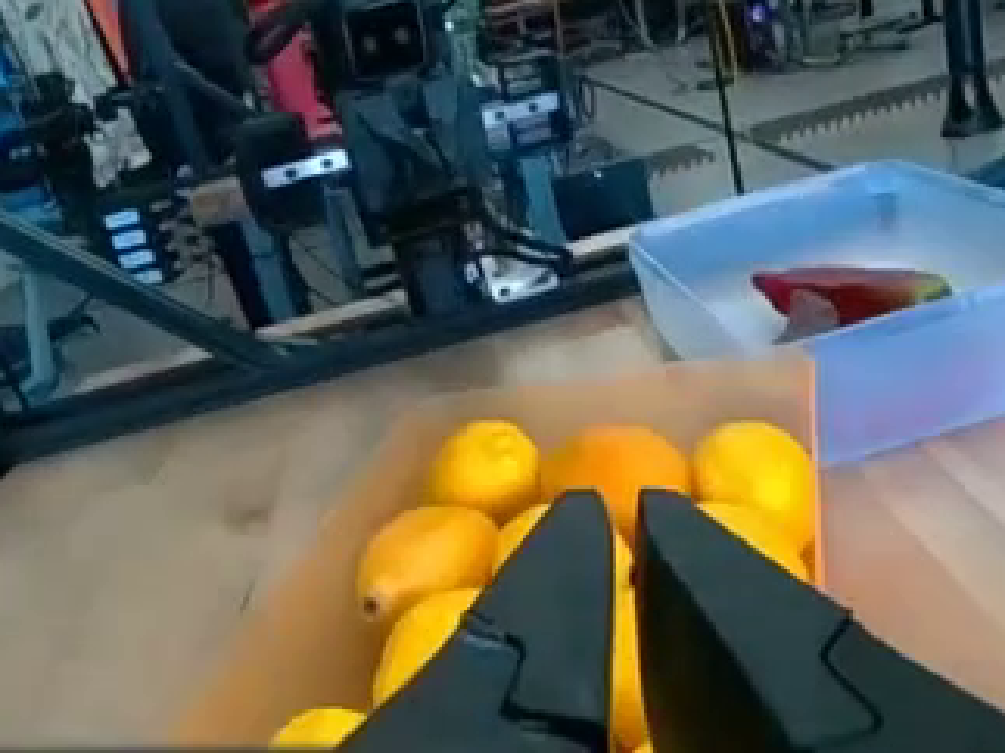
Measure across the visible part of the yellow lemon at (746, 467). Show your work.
Real size: about 5.1 cm
Endpoints: (698, 443), (817, 504)
Apparent size = sqrt((817 - 698)^2 + (504 - 443)^2) = 134 px
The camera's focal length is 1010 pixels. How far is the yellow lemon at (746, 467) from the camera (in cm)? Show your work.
Depth = focal length * real size / apparent size = 1010 * 5.1 / 134 = 38.4 cm
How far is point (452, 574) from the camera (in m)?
0.37
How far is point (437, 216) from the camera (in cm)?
74.1
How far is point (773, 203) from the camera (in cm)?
68.3
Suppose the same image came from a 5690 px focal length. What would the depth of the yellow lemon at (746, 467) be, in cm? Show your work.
Depth = focal length * real size / apparent size = 5690 * 5.1 / 134 = 216.6 cm
